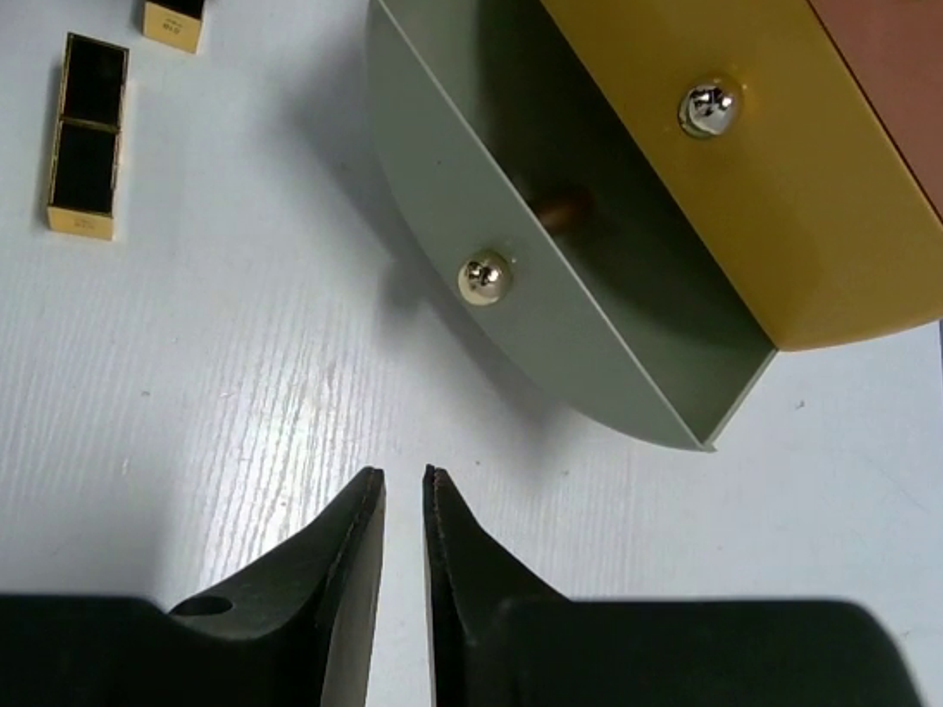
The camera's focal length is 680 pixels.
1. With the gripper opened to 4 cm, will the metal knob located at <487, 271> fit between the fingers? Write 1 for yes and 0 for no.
1
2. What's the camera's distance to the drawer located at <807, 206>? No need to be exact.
Approx. 25 cm.
